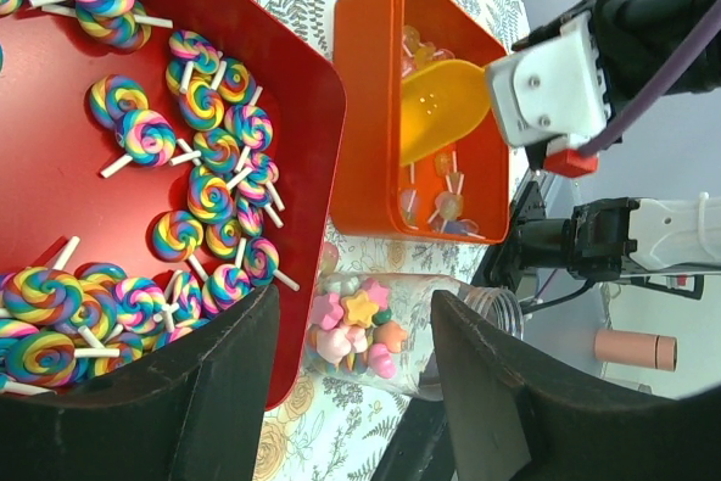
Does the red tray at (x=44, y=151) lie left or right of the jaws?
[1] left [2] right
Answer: 1
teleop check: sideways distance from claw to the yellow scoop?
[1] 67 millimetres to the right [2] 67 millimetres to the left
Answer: 1
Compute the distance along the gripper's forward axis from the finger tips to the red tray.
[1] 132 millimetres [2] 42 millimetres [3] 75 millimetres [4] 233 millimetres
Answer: 3
